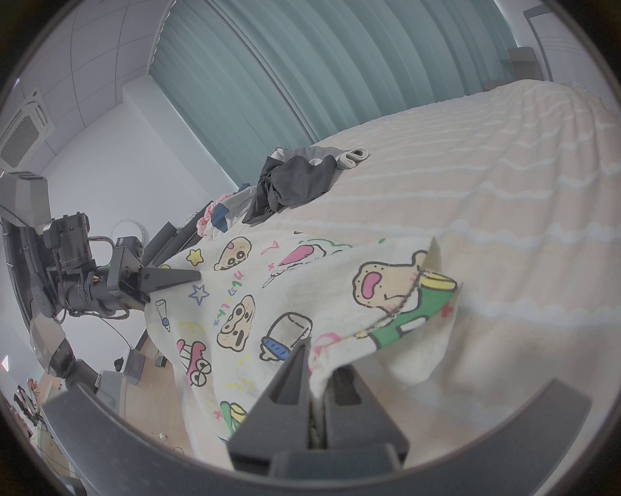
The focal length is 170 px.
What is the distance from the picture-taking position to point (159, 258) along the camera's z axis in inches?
68.59

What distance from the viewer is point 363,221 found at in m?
0.250

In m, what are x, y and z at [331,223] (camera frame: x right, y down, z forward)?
(0.037, -0.043, 0.295)

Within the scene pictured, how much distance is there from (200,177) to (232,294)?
2.668m

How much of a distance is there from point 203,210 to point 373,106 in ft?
7.631

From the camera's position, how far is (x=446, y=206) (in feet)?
0.575

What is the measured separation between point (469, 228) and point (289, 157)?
0.675m

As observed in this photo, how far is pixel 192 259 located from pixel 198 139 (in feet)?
9.160

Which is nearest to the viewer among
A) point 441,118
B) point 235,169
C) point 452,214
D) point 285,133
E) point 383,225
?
point 452,214

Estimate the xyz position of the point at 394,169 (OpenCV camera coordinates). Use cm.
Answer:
(17.2, -16.2, 31.1)

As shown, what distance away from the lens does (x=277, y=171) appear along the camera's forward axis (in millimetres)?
440

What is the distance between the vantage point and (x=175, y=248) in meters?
1.883

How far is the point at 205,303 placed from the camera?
159 mm

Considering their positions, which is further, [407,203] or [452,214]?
[407,203]

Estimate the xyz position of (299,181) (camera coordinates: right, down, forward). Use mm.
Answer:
(-29, -170, 425)

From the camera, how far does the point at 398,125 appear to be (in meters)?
0.547

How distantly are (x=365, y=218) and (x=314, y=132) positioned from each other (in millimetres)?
1459

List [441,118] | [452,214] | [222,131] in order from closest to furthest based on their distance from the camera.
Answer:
[452,214] < [441,118] < [222,131]

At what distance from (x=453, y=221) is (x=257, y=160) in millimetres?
2179

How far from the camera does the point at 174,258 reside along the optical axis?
0.580ft

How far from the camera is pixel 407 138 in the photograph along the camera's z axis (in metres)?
0.402

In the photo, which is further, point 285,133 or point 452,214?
point 285,133

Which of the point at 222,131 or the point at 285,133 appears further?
the point at 222,131
